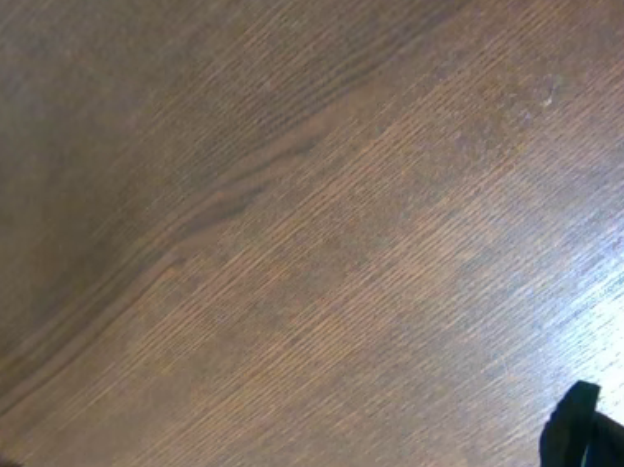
camera depth of the surface at (229, 216): 29.2 cm
camera range to the surface at (27, 122): 30.0 cm
the surface at (244, 2) range from camera: 29.6 cm
depth of the surface at (53, 231): 29.7 cm
